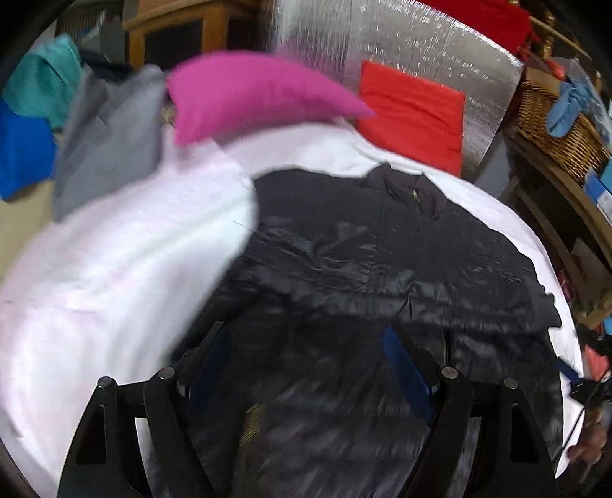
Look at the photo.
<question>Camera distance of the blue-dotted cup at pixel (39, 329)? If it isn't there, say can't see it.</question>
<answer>can't see it</answer>
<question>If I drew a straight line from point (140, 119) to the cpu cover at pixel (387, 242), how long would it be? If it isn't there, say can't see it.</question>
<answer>can't see it</answer>
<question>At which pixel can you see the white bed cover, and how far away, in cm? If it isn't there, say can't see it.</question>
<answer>(114, 268), 22.2 cm</answer>
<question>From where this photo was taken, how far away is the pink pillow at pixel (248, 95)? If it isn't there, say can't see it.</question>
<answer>30.5 cm.</answer>
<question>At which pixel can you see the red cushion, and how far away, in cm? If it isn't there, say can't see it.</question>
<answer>(413, 111), 59.7 cm</answer>
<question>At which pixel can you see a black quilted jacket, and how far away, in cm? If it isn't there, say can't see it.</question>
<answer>(382, 260), 22.1 cm</answer>
